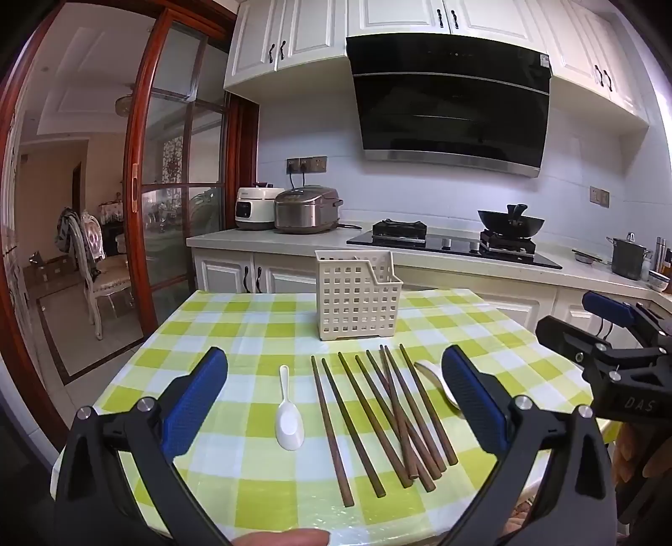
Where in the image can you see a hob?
(453, 243)

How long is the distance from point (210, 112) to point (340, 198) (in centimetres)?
97.2

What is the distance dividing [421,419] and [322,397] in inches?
5.07

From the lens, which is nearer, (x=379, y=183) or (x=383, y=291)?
(x=383, y=291)

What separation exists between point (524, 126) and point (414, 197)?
69.4cm

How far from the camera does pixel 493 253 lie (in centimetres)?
80.4

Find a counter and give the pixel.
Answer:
[327, 239]

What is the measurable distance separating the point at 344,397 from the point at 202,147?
59.28 inches

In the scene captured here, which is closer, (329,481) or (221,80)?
(329,481)

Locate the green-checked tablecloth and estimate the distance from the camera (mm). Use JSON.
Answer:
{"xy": [235, 327], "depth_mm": 482}

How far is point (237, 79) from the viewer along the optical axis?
3.326 feet

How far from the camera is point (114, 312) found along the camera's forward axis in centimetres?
191.6

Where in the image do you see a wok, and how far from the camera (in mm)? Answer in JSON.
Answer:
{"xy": [510, 224], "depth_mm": 778}

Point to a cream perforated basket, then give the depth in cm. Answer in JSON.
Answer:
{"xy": [357, 294], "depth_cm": 43.2}

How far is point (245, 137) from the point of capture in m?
1.431

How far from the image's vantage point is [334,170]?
1.358m

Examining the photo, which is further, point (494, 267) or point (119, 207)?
point (119, 207)

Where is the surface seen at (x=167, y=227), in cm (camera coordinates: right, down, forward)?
(-85.9, -25.0, 111.5)

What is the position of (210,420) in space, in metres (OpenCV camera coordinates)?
(-0.150, 0.173, 0.252)

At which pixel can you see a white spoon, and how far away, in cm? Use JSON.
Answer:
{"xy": [289, 422], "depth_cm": 24.8}

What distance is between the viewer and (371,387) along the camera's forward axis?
1.084ft

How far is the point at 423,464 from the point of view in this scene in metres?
0.204

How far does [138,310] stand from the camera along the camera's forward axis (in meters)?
0.985
